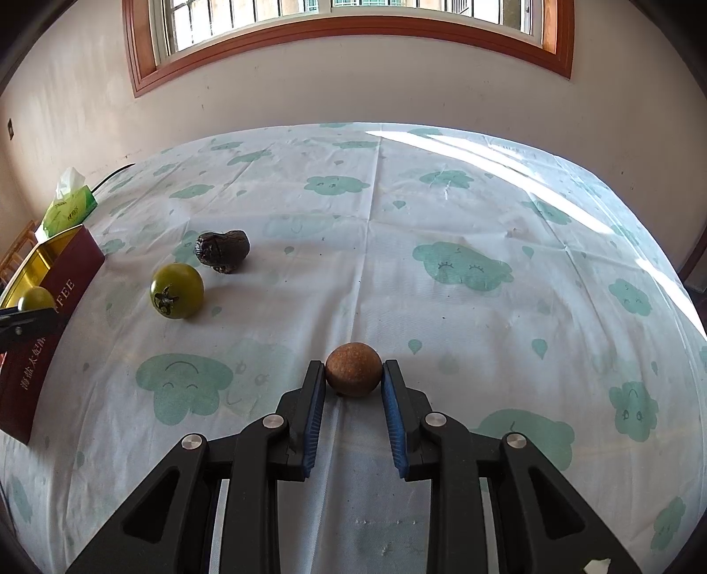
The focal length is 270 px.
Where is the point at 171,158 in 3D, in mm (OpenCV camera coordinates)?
(-360, -284, 402)

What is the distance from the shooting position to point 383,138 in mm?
350

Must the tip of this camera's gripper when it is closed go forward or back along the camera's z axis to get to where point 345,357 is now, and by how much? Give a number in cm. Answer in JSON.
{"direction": "back", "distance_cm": 1.9}

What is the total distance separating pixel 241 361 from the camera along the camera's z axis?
0.135m

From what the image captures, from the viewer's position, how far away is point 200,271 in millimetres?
181

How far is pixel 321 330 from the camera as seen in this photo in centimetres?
14.6

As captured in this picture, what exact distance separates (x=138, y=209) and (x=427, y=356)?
38.5 cm

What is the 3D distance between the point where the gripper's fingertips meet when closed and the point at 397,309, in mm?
47

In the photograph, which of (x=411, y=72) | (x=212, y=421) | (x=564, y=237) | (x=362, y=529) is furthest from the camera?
(x=411, y=72)

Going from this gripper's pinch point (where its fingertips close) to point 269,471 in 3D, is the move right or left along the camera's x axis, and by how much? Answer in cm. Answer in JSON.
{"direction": "left", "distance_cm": 2.3}

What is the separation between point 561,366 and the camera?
4.74 inches

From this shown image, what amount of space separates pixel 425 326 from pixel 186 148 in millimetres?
586

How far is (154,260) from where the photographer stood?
0.194 metres

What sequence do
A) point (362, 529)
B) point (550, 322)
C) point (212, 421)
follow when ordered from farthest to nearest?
point (550, 322) → point (212, 421) → point (362, 529)

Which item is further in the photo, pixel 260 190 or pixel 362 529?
pixel 260 190

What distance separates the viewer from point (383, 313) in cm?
15.1

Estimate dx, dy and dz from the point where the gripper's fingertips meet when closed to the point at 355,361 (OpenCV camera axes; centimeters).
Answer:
(0.1, -1.2, -2.0)

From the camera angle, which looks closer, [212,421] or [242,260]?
[212,421]

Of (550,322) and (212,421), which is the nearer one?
(212,421)

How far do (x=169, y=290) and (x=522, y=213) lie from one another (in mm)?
299

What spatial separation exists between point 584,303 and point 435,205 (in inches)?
6.04

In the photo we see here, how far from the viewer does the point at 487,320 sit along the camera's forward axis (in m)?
0.145

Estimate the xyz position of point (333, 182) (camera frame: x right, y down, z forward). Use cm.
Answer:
(-1.8, -12.0, 25.7)

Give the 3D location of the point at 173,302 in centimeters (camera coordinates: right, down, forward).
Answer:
(-10.4, 0.1, 13.5)

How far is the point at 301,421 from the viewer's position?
0.079 meters

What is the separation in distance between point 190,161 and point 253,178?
8.31 inches

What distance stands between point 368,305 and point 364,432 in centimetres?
7.1
